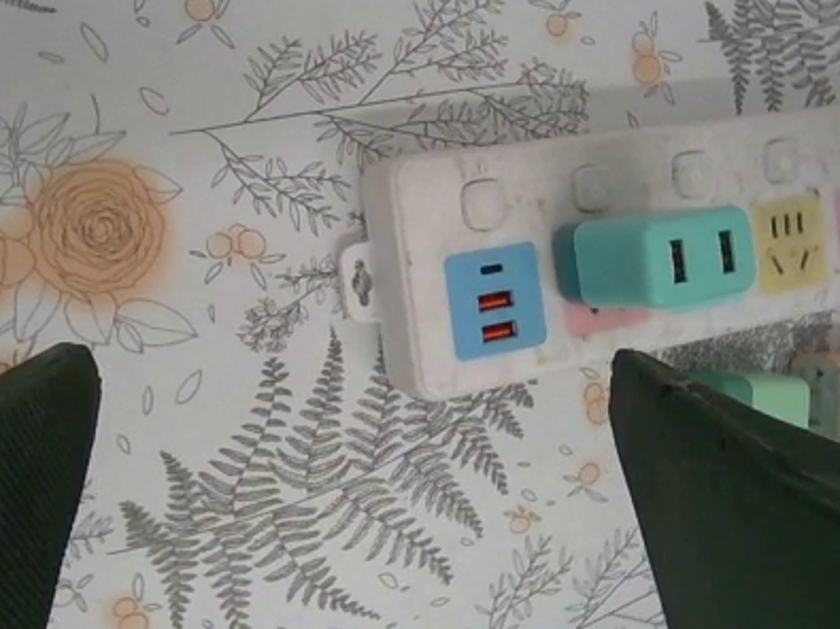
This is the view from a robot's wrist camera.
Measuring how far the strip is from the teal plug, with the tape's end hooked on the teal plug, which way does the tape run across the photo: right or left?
left
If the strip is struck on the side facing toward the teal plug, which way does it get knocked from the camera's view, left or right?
left
